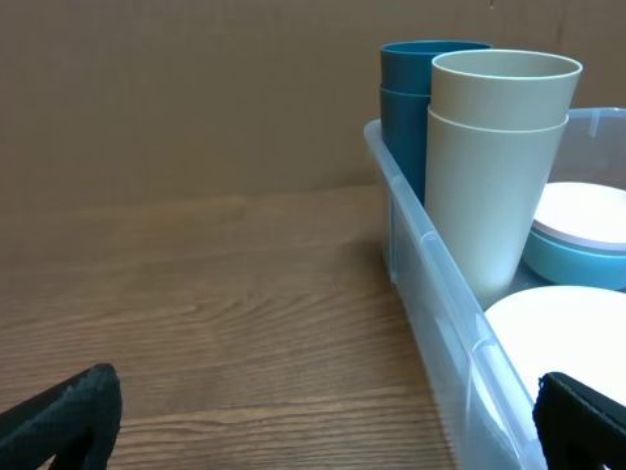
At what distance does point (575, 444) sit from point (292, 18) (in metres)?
0.531

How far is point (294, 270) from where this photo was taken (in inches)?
17.27

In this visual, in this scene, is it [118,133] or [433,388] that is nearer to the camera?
[433,388]

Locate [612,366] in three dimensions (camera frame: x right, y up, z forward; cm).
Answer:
(20.5, -9.0, 27.8)

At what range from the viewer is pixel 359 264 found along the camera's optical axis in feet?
1.444

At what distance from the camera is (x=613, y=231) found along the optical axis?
344 millimetres

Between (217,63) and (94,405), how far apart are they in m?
0.513

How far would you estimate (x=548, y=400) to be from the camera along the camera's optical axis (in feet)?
0.291

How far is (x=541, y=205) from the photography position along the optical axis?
1.273 ft

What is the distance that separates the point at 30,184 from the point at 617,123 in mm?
714

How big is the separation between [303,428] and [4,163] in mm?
543

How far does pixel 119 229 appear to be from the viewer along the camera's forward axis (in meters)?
0.544

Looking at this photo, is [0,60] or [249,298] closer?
[249,298]

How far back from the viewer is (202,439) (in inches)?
10.86

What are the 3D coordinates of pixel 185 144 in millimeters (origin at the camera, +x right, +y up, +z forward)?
(-170, 122, 576)

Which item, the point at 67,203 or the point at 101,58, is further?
the point at 67,203

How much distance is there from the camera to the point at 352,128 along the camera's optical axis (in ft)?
1.907

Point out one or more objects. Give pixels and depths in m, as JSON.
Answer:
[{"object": "light blue bowl", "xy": [591, 265], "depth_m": 0.337}]
